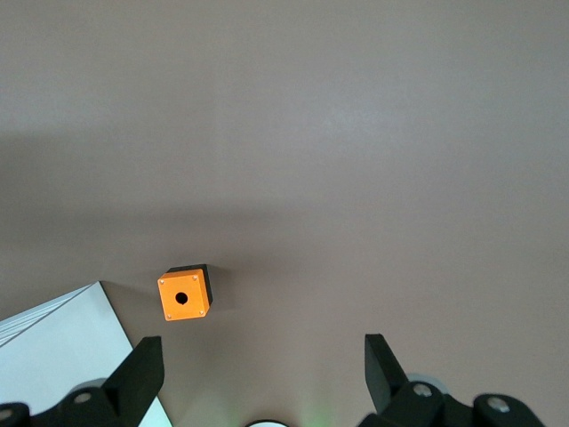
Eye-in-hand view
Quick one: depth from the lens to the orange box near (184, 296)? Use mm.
599 mm
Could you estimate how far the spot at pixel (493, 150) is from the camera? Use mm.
601 mm
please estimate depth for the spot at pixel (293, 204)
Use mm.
623 mm
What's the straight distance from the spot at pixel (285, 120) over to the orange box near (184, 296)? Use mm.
354 mm
